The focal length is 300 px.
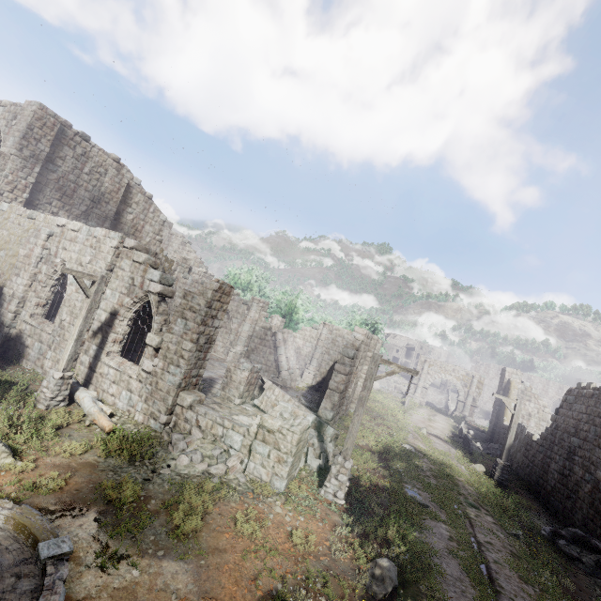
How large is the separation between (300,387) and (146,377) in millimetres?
14515

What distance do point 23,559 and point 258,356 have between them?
2103cm

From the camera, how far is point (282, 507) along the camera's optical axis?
326 inches

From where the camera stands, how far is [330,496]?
9461mm

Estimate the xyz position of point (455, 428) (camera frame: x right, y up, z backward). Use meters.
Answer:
(14.91, -12.30, -28.83)

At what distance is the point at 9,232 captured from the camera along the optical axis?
51.6 ft

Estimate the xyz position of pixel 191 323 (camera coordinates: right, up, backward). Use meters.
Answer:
(-3.98, -0.84, -10.92)

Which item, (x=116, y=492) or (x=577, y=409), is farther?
(x=577, y=409)

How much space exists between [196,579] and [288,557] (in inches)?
83.3

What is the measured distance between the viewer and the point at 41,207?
1855 centimetres

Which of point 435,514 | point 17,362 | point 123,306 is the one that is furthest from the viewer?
point 17,362

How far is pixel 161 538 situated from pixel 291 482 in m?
4.56

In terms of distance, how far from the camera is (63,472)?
714 centimetres

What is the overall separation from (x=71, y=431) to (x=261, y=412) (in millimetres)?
8267

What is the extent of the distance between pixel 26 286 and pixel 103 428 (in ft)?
32.5

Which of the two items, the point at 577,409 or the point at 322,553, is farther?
the point at 577,409

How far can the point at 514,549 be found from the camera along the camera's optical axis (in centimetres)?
998

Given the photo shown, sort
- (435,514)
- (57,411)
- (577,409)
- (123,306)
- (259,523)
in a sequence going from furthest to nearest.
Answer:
(577,409) > (123,306) > (435,514) > (57,411) > (259,523)

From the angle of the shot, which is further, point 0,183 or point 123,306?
point 0,183

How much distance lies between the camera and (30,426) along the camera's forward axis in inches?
320

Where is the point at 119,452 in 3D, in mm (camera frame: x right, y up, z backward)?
(-4921, -4128, -8180)

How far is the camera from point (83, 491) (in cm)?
670

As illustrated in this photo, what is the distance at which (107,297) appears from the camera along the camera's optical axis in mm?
12797
